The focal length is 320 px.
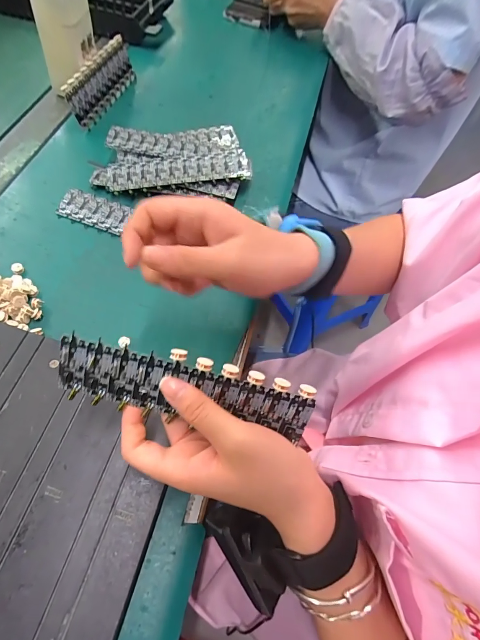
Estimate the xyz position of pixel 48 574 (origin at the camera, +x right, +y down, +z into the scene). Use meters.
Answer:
(-0.119, 0.159, 0.165)

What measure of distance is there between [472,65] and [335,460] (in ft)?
1.982

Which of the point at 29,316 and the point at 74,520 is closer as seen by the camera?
the point at 74,520

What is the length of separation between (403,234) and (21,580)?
0.411 metres

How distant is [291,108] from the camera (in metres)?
0.537

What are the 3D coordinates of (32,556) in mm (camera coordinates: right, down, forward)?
(-131, 150, 168)

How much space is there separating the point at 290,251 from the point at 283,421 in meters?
0.112

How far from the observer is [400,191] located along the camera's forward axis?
2.488 ft

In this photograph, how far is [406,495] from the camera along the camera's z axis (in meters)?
0.195

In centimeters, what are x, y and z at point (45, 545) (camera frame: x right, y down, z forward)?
(-12.4, 14.6, 17.3)

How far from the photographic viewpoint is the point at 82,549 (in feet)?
0.580

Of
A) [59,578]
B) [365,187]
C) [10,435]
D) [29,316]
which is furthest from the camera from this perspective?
[365,187]

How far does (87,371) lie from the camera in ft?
0.610

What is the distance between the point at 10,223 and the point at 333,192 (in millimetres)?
623

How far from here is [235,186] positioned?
0.402 m

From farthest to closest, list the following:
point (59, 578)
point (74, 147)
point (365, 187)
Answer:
point (365, 187)
point (74, 147)
point (59, 578)

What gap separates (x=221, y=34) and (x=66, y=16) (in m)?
0.307

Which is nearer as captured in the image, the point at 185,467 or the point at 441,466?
the point at 185,467

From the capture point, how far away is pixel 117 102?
0.473 metres

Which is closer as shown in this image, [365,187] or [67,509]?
[67,509]

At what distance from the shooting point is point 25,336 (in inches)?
9.83

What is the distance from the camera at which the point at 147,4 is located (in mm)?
572

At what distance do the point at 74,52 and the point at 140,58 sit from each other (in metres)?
0.155
